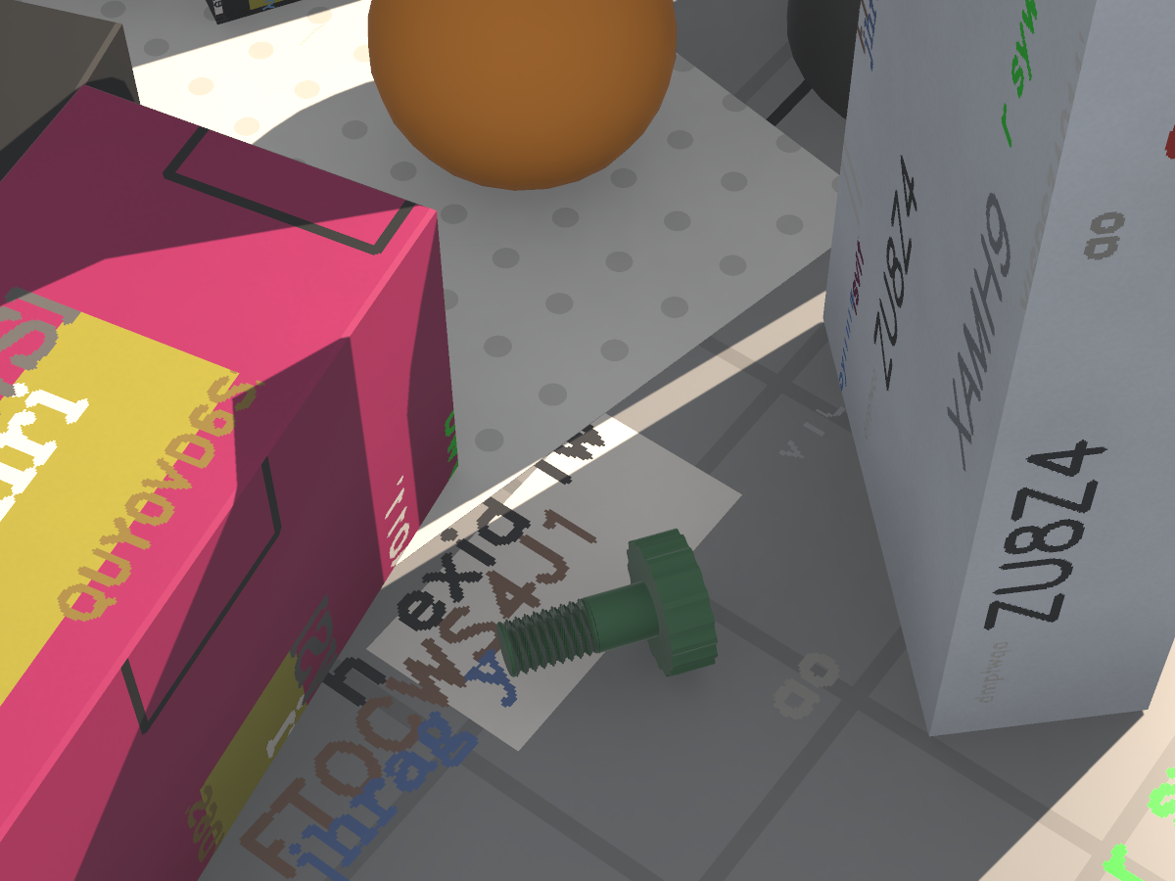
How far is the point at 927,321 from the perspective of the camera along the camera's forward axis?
1.172 feet

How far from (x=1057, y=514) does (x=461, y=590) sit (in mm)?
115

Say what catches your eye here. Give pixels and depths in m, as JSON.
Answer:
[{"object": "bolt", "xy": [626, 615], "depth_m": 0.387}]

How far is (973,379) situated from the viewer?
333 millimetres

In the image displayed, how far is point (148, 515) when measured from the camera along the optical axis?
33.3 centimetres

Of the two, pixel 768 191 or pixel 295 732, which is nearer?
pixel 295 732

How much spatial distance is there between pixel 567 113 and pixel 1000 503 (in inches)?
5.23

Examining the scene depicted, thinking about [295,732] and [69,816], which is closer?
[69,816]

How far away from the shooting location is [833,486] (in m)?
0.422

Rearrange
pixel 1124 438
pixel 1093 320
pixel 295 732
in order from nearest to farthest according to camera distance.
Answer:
pixel 1093 320 < pixel 1124 438 < pixel 295 732

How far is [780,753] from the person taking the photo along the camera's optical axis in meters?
0.390

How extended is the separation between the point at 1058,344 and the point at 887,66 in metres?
0.075

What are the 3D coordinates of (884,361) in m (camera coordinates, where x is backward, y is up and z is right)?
(-0.393, 0.013, 0.050)

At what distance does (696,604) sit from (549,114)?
0.102 m

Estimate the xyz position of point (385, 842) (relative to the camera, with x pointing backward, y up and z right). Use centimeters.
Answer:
(-38.0, -6.6, -3.3)

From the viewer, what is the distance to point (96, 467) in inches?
13.33

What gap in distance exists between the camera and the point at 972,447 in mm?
338

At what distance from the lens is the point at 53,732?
0.312 meters
